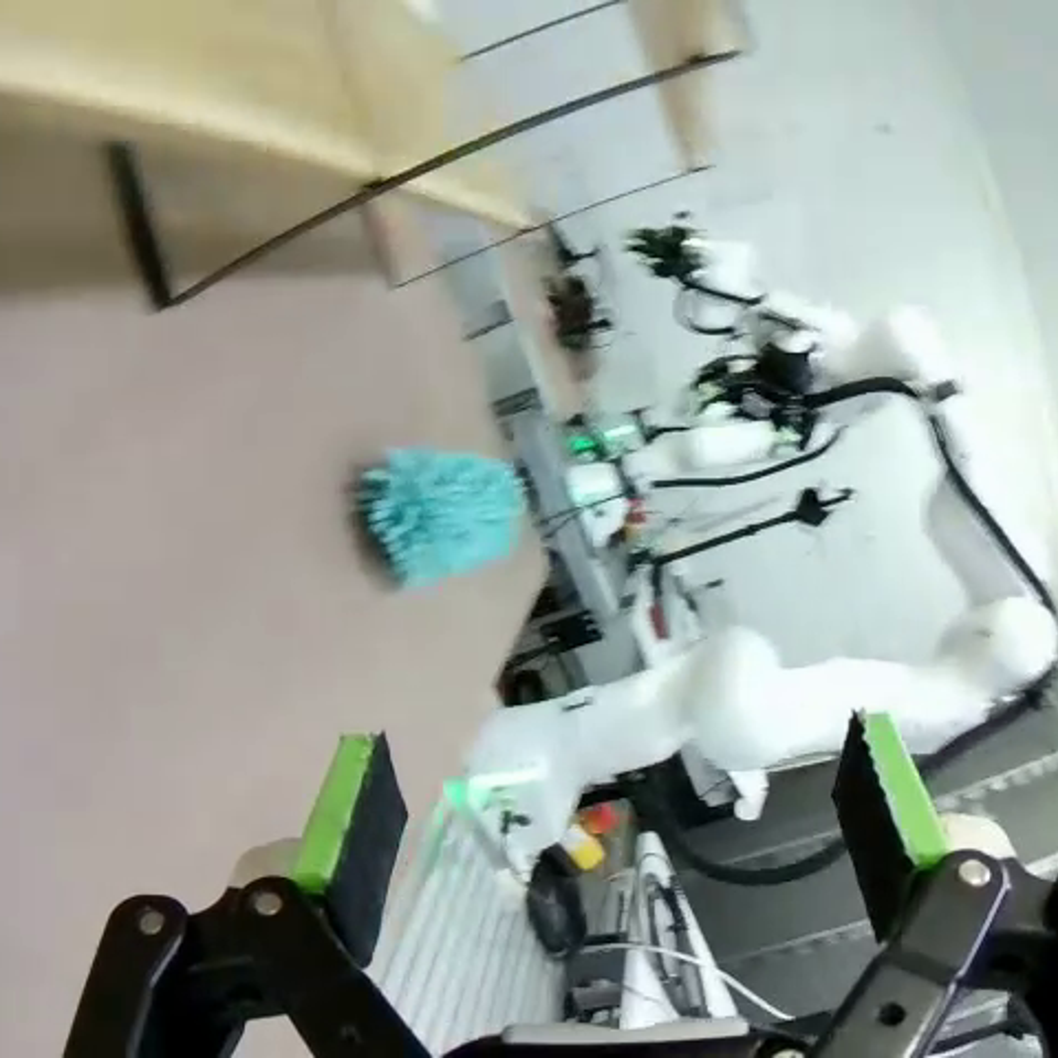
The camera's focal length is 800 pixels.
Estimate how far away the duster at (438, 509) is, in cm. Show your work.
Physical span ~ 11.7 cm
Endpoints: (421, 448), (458, 575)
Span in the image = sqrt((458 - 421)**2 + (575 - 448)**2) = 132 px
Distance = focal length * physical span / span in the image = 800 * 11.7 / 132 = 70.9 cm
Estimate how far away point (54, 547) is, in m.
0.299
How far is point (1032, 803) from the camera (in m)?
3.477
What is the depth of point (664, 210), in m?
3.340
